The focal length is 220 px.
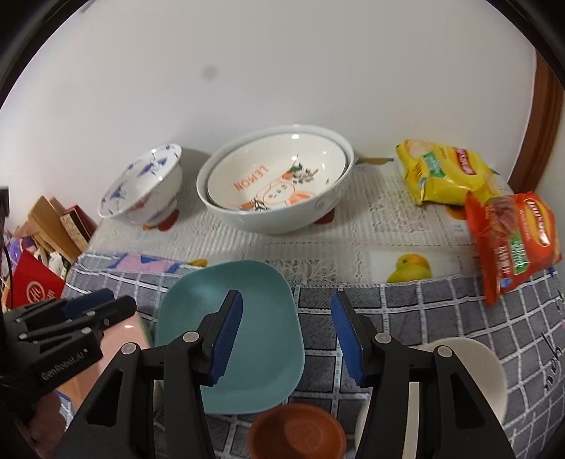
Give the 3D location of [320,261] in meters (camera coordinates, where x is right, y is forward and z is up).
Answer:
(0.034, 0.223, -0.021)

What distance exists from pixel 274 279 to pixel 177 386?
15.3cm

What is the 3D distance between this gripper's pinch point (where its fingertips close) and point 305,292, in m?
0.081

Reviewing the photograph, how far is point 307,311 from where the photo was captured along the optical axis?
0.196 m

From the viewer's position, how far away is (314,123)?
0.309 metres

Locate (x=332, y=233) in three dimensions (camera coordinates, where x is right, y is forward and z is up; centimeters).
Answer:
(5.3, 25.1, 0.8)

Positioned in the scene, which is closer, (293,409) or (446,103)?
(293,409)

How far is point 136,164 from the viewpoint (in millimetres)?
338

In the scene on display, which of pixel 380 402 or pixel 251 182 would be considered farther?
pixel 251 182

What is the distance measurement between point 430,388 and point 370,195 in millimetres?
265

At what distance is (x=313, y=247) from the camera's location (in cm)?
23.6

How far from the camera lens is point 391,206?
0.855 ft

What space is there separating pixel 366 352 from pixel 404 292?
0.490ft

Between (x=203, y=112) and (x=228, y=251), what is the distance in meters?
0.242

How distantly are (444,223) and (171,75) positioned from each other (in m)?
0.467

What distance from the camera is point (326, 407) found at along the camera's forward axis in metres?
0.140

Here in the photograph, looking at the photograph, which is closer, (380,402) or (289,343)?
(380,402)

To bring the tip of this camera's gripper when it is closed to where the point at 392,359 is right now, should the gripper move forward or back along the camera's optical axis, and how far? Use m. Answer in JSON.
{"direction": "back", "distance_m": 0.070}

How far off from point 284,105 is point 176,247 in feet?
0.876

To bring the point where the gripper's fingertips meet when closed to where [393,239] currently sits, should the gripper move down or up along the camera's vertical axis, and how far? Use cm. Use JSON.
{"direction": "up", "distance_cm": 3.8}

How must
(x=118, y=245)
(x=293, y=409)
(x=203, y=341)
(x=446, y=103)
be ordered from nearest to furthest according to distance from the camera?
(x=203, y=341) → (x=293, y=409) → (x=446, y=103) → (x=118, y=245)

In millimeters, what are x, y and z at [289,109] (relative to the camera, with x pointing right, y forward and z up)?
(4, 294, 203)

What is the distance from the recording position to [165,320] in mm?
188

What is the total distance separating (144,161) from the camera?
13.54 inches

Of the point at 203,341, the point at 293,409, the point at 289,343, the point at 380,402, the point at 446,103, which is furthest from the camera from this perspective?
the point at 446,103

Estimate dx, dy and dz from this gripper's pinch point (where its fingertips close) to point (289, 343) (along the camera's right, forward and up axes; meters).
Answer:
(0.001, 0.047, -0.054)

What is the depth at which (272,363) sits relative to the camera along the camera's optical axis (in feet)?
0.565
